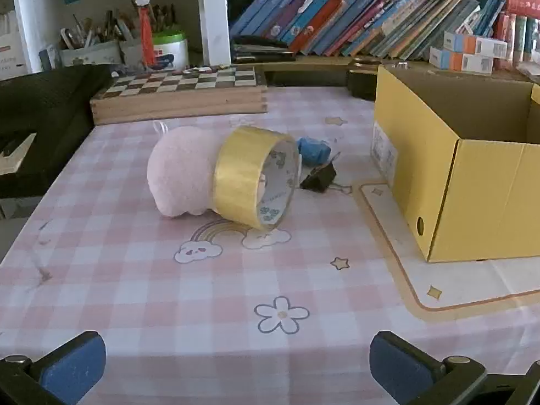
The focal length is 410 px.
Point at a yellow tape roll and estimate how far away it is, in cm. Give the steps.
Pixel: (252, 153)
Edge pixels: (243, 223), (267, 130)
Span in pixels = √((267 - 243)² + (223 - 130)²) = 96 px
True span ≈ 8.4 cm
Depth = focal length × true span / span in pixels = 410 × 8.4 / 96 = 35.9 cm
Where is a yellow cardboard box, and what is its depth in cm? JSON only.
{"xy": [493, 168], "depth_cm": 26.8}
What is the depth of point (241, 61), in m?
0.749
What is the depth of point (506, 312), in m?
0.281
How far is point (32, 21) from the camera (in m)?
0.744
